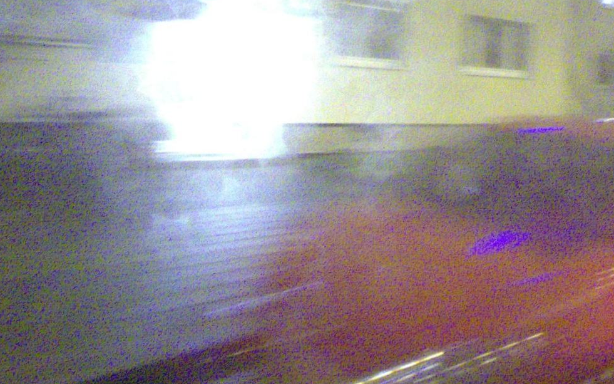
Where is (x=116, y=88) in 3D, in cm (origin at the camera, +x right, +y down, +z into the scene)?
(-304, -162, 1029)

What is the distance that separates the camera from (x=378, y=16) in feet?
43.7

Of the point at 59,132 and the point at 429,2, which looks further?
the point at 429,2

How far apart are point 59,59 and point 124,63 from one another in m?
0.97

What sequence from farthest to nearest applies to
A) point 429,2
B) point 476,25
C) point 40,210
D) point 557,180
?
point 476,25, point 429,2, point 40,210, point 557,180

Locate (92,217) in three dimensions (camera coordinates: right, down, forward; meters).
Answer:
(-2.25, 0.24, 6.99)

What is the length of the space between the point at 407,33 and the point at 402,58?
524mm

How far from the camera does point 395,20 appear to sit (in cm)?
1352

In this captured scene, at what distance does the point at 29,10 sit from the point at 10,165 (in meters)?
2.95

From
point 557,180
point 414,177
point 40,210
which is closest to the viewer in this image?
point 414,177

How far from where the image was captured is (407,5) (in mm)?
13072

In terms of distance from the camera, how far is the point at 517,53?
15774mm

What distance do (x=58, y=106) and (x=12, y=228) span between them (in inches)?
154

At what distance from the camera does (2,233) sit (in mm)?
6454

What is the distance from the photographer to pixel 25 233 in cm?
771

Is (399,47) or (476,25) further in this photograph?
(476,25)

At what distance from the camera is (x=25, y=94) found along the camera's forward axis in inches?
381

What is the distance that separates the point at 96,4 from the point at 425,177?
790 cm

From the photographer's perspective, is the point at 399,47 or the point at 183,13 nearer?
the point at 183,13

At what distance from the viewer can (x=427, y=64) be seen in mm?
13472

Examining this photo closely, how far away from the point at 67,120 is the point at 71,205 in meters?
1.46

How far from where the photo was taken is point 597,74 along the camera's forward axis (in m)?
20.6

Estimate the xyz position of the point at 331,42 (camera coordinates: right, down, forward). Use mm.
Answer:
(499, -2857, 12160)
